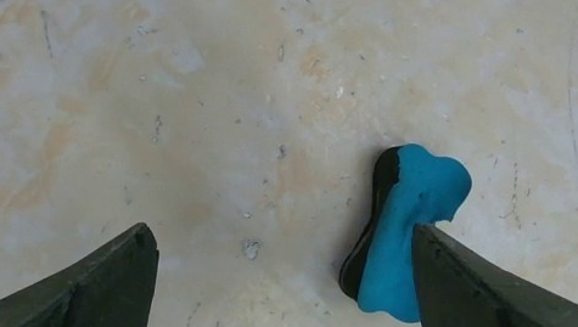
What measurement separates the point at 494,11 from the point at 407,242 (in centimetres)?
12.0

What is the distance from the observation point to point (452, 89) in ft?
0.812

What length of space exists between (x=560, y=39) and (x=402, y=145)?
0.324ft

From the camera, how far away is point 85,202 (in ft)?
0.700

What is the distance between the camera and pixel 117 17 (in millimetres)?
215

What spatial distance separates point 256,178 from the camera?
228mm

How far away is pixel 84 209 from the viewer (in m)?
0.213

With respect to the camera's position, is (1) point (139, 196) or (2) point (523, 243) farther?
(2) point (523, 243)

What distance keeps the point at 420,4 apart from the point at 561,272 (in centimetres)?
15.0

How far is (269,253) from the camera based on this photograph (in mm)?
230

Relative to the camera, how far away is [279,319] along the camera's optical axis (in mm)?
232

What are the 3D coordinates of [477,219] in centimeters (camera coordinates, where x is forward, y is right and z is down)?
(25.1, 9.0, 2.7)

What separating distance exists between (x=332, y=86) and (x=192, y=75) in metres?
0.061

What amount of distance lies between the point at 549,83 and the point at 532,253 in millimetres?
84

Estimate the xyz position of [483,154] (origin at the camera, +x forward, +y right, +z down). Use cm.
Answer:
(25.1, 9.3, -0.4)

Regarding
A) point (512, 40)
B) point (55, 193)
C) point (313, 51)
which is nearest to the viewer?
point (55, 193)

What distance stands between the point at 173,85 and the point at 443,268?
14.3cm

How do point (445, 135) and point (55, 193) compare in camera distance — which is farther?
point (445, 135)

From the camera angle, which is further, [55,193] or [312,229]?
[312,229]

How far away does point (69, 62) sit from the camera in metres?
0.211

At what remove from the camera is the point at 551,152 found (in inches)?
10.21

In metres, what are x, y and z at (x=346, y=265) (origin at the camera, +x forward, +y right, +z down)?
(0.232, 0.025, 0.045)

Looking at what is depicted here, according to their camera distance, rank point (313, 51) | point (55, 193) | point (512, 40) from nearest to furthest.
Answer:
point (55, 193), point (313, 51), point (512, 40)
